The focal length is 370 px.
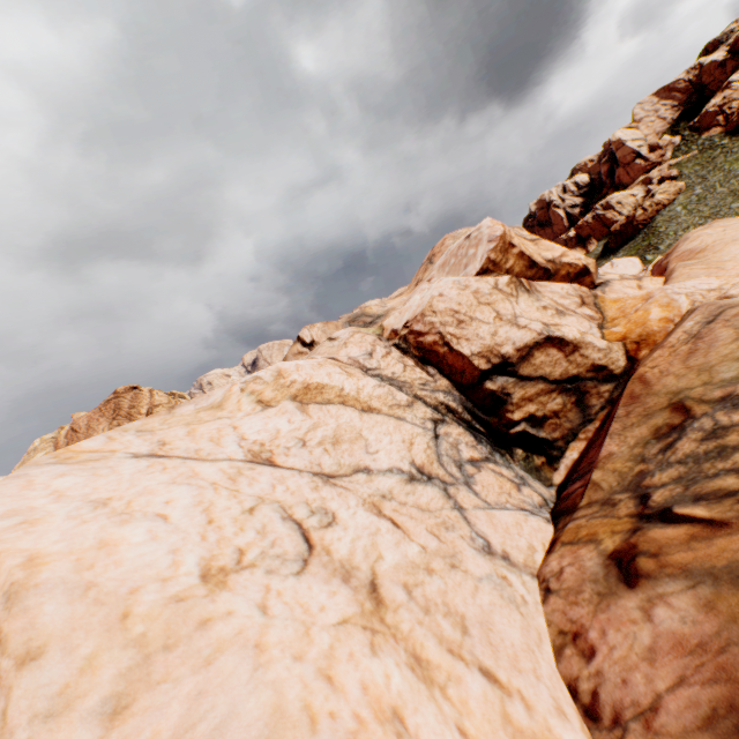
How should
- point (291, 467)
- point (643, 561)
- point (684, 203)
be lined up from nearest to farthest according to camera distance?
point (643, 561) → point (291, 467) → point (684, 203)

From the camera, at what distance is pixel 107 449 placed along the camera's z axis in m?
8.27

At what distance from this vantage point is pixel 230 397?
11.4 m

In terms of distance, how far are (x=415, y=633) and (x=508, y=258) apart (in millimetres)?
16457

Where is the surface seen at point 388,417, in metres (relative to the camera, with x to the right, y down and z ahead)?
(0.64, 1.62, 12.51)

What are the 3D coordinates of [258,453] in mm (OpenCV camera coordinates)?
(-2806, 2108, 9305)

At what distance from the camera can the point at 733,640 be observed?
14.3 feet

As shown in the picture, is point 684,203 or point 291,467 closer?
point 291,467

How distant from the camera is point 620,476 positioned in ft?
29.2

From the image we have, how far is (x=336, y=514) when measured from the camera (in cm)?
811

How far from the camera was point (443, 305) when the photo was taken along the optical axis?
15133 mm

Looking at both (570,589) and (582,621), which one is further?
(570,589)

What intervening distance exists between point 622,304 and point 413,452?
1076 centimetres

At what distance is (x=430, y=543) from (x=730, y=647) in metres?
4.88

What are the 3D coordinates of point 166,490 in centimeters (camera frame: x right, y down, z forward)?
(-382, 227, 696)

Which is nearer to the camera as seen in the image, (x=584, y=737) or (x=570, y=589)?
(x=584, y=737)

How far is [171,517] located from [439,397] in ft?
33.6

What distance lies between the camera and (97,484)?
22.3ft

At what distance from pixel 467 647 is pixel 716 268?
65.6ft

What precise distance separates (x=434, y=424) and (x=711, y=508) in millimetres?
7905

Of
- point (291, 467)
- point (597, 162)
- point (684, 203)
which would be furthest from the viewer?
point (597, 162)

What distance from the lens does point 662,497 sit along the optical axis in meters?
7.35

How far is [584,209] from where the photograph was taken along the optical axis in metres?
75.0
